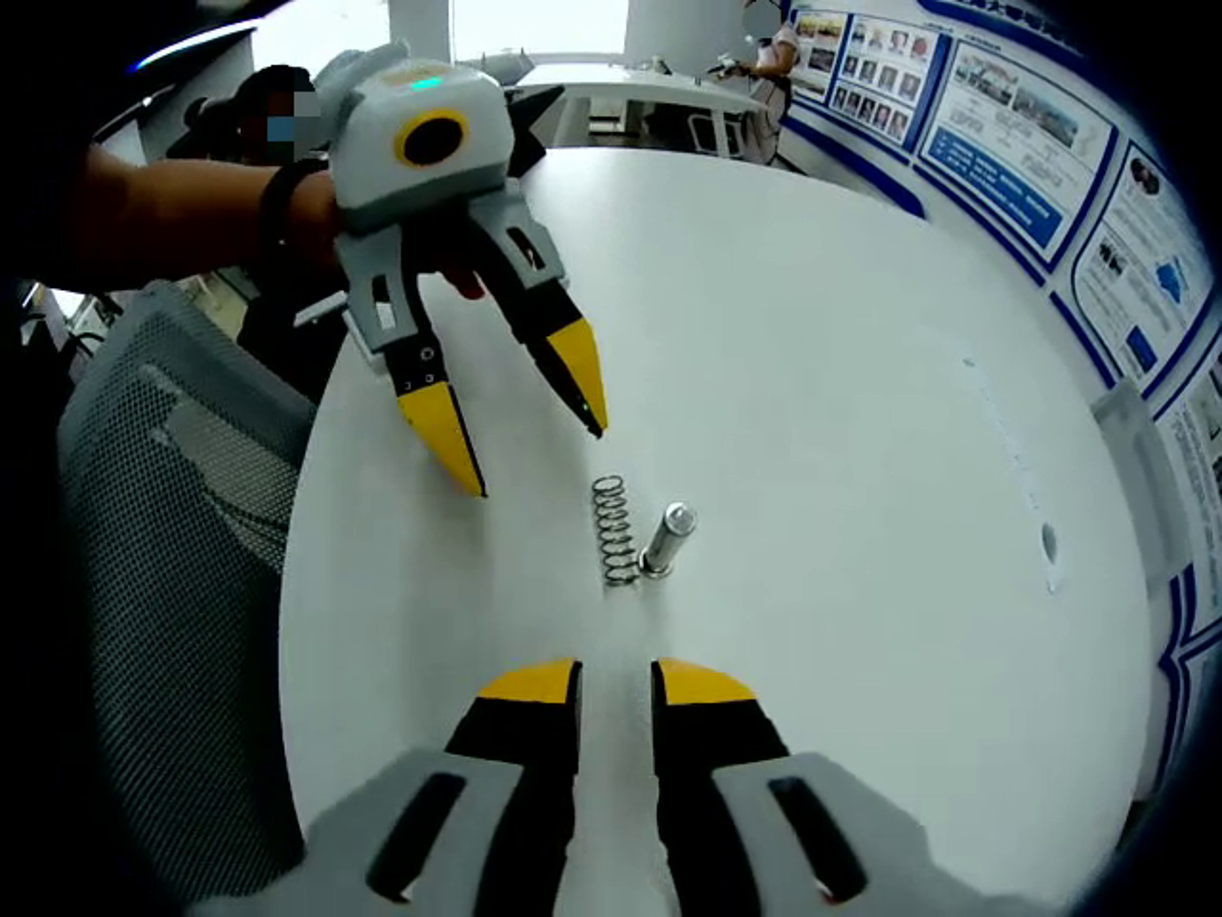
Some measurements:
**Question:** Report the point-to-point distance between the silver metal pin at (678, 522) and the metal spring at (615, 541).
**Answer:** Estimated: 5.8 cm.

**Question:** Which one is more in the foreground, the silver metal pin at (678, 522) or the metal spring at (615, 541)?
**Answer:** I'd say the silver metal pin.

